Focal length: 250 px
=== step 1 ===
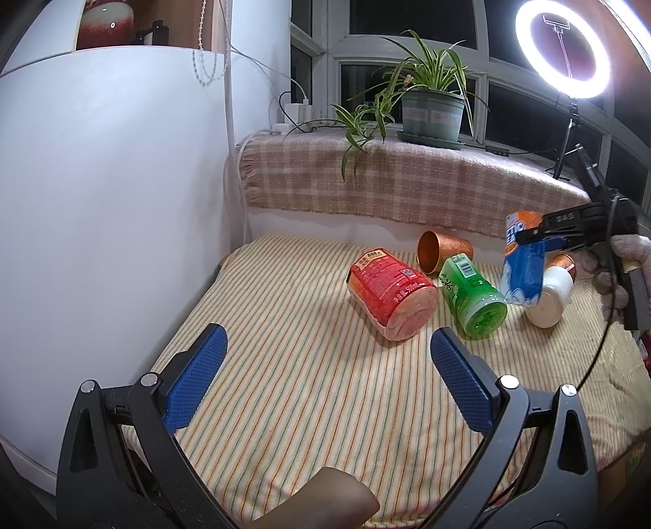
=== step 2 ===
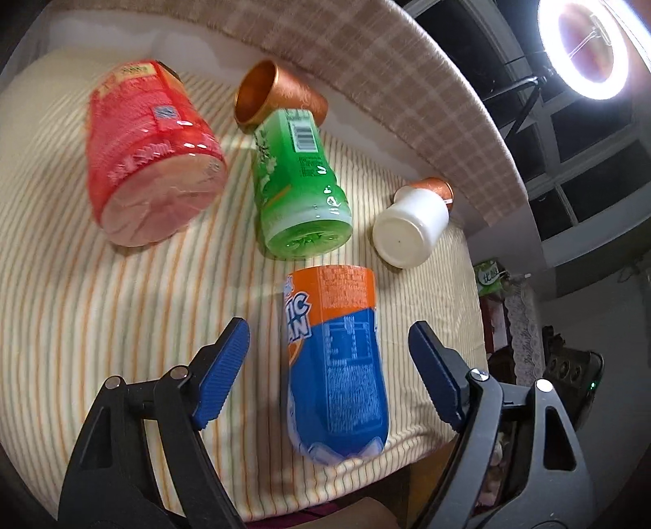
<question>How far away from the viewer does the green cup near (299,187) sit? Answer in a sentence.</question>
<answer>The photo places the green cup near (299,187) at a depth of 16.3 centimeters.</answer>
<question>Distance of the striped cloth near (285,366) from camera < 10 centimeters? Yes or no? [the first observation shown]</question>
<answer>no</answer>
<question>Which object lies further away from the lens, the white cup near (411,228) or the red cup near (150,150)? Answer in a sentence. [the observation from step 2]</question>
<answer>Comparing the white cup near (411,228) with the red cup near (150,150), the object at greater depth is the white cup.</answer>
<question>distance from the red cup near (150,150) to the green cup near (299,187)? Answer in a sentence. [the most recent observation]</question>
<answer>The vector from the red cup near (150,150) to the green cup near (299,187) has a length of 10.0 centimeters.</answer>
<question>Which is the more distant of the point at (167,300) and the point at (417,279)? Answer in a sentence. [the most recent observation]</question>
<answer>Measured from the camera, the farther of the point at (167,300) and the point at (417,279) is the point at (417,279).</answer>
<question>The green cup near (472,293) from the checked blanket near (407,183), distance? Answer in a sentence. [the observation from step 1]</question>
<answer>The distance separating the green cup near (472,293) and the checked blanket near (407,183) is roughly 21.6 centimeters.</answer>
